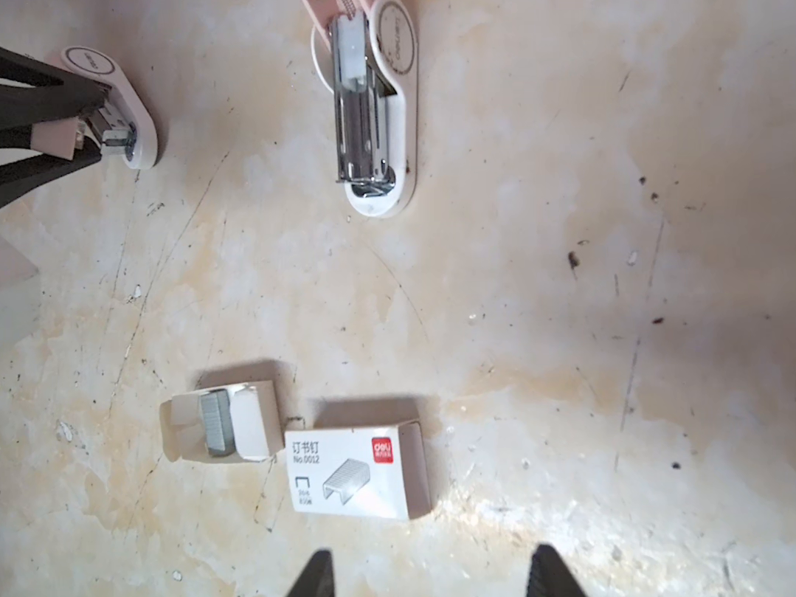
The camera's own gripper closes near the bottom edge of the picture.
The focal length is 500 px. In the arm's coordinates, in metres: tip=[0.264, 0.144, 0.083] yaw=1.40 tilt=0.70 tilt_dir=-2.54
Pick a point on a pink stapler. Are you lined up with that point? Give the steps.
Pink stapler: at (361, 38)
Spot straight below the gripper: (540, 470)
Error right in the picture ≈ -0.051 m
Error up in the picture ≈ 0.132 m
Picture right, in the arm's axes = (cos(yaw), sin(yaw)) = (cos(1.40), sin(1.40)) = (0.170, 0.985)
Picture up, in the arm's axes = (-sin(yaw), cos(yaw)) = (-0.985, 0.170)
Move = error right · picture right + error up · picture up = -0.051 · (0.170, 0.985) + 0.132 · (-0.985, 0.170) = (-0.139, -0.028) m
Goal = tip + move = (0.264, 0.144) + (-0.139, -0.028) = (0.125, 0.116) m
Distance to move = √((-0.139)² + (-0.028)²) = 0.142 m
Lined up (within 0.02 m)? 0.142 ≥ 0.02, so no
